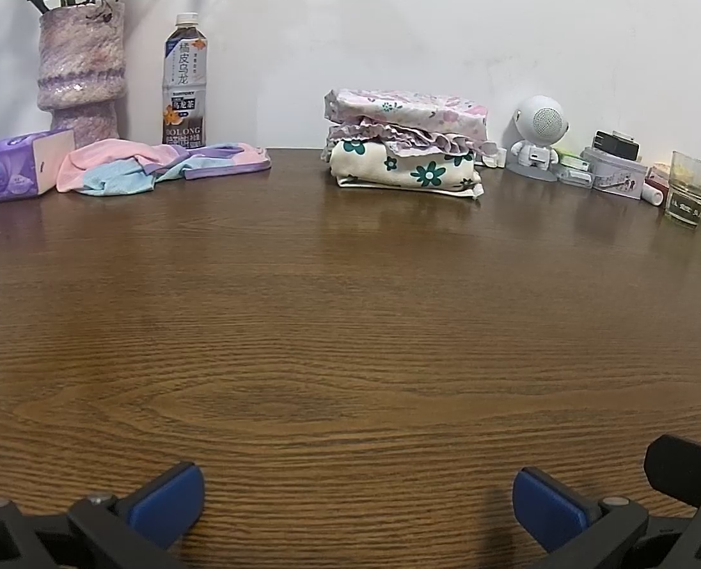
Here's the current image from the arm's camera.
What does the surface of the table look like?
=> Brown wood grain
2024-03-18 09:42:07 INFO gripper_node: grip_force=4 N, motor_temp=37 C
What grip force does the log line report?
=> The log line reports a grip force of 4 N.
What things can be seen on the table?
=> There is a vase, a purple packet, a bottle of tea, some cloth items, a small white figure, some little containers and a glass.
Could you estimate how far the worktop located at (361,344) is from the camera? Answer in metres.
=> about 0.240 m
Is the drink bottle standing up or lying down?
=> The bottle is standing upright.
